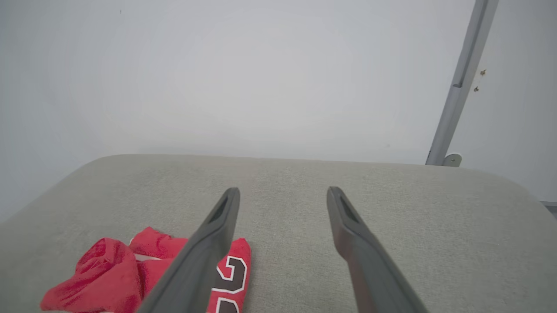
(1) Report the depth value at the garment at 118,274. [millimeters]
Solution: ~219 mm
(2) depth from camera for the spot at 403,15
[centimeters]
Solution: ~41.2 cm
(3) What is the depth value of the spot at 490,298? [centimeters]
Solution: ~22.2 cm
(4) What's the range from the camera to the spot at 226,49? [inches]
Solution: ~20.5 in
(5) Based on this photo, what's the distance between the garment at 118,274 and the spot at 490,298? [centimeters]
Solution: ~40.1 cm
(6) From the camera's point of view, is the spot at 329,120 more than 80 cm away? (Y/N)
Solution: N
